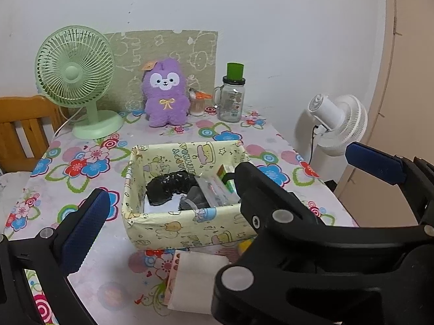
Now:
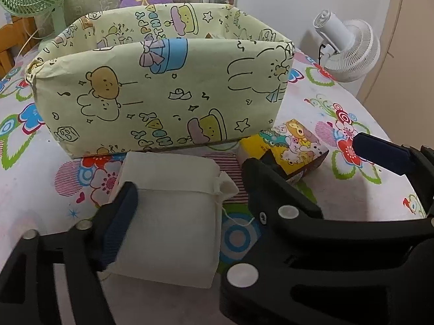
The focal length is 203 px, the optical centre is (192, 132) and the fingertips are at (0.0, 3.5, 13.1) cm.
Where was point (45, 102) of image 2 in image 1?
[135, 230]
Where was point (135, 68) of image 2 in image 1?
[190, 222]
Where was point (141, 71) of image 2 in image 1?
[192, 222]
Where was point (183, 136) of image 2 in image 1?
[208, 242]
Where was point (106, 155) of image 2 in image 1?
[161, 249]
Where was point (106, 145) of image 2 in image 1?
[164, 247]
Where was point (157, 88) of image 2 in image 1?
[199, 227]
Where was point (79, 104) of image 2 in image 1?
[156, 232]
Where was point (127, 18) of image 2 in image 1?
[166, 152]
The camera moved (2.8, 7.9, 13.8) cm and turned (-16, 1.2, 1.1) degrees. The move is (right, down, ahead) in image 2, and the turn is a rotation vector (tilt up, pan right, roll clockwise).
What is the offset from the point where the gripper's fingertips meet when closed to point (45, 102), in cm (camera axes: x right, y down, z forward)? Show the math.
Same point in image 1: (135, 230)
Lens distortion: too large to triangulate
Depth ≈ 11.1 cm
Right of the camera ≈ -10.2 cm
Down from the camera ≈ -2.1 cm
Offset = (right, down, depth) - fingertips = (-10.2, -2.1, 11.1) - (0.0, 3.5, 13.1) = (-10.2, -5.6, -2.0) cm
Would the fingertips close on that exact spot? no
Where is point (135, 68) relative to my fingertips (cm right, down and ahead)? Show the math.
Same point in image 1: (190, 222)
Lens distortion: too large to triangulate
Depth ≈ 11.2 cm
Right of the camera ≈ -3.4 cm
Down from the camera ≈ -3.8 cm
Offset = (right, down, depth) - fingertips = (-3.4, -3.8, 11.2) - (0.0, 3.5, 13.1) = (-3.4, -7.3, -1.9) cm
Would the fingertips close on that exact spot? no
